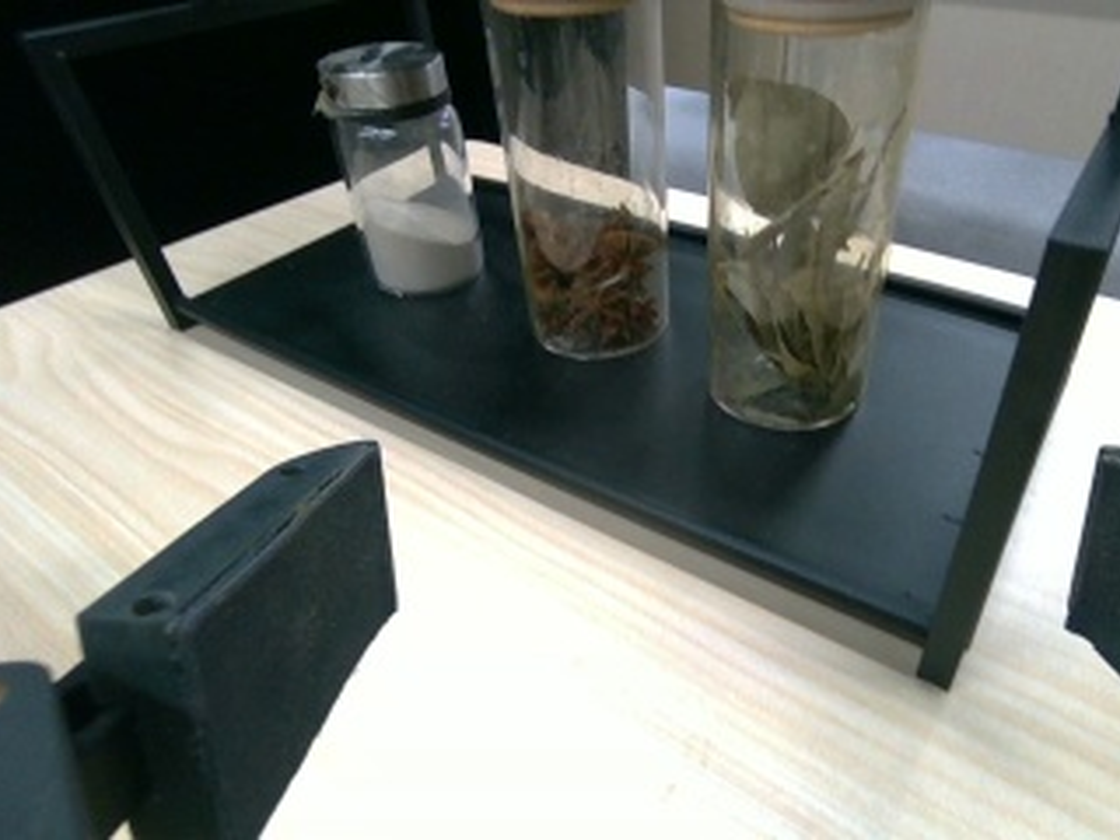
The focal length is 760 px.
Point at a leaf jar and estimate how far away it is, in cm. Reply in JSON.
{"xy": [810, 61], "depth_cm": 21.4}
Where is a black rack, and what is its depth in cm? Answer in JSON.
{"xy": [862, 509], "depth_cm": 26.2}
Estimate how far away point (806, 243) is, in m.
0.25
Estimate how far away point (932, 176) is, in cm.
214.3
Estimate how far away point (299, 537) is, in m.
0.07
